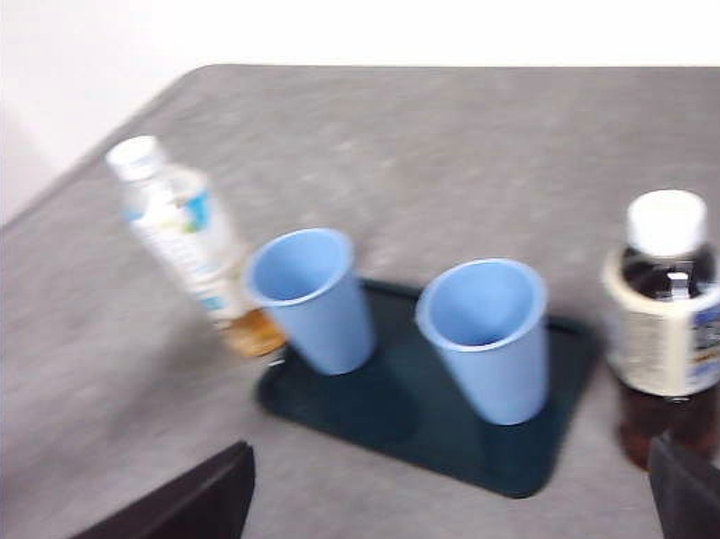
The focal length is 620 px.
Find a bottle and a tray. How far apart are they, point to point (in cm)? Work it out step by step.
Bottle: at (180, 220), depth ~ 48.0 cm
Tray: at (399, 407), depth ~ 50.4 cm
Gap in the image plane ~ 22.2 cm
Depth gap = 50.4 - 48.0 = 2.4 cm
Straight-line distance = sqrt(gap in the image plane**2 + depth gap**2) = sqrt(22.2**2 + 2.4**2) = 22.3 cm
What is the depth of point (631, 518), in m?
0.410
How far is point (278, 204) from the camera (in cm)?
73.7
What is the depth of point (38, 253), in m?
0.779
